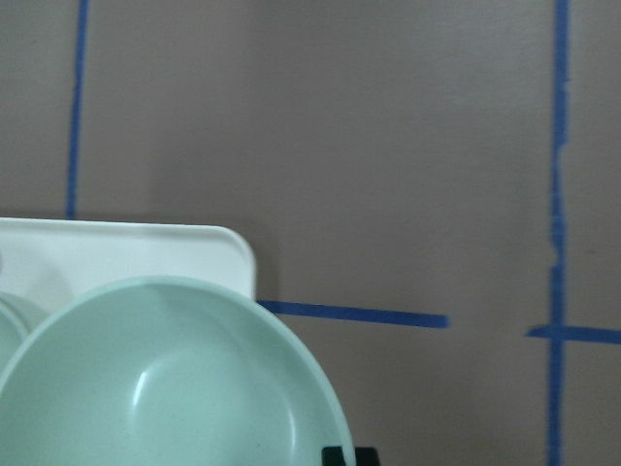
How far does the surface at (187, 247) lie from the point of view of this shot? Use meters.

It's about 0.371 m away.

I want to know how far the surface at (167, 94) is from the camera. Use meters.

0.386 m.

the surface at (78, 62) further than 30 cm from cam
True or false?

True.

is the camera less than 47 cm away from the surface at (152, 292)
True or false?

True.

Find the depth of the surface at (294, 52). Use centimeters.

36.4 cm, roughly.

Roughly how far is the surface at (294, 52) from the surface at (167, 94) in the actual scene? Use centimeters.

I'd say 11.6 cm.

